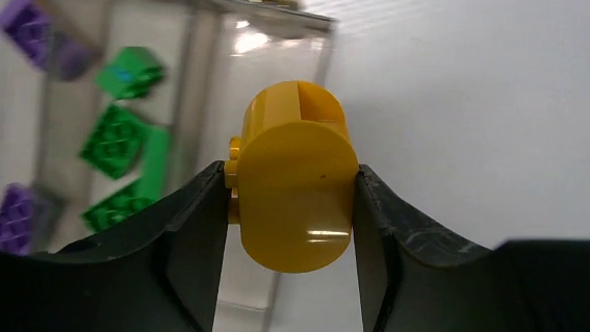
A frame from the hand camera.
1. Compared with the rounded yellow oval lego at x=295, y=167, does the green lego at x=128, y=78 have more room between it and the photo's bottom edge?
yes
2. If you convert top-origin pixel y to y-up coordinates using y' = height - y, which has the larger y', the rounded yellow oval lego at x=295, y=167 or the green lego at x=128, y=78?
the green lego
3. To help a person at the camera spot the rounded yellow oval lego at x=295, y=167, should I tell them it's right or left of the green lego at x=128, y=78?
right
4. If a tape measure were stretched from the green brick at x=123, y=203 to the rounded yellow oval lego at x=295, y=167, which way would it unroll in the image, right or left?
right
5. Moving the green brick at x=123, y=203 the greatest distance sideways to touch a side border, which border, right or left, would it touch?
right
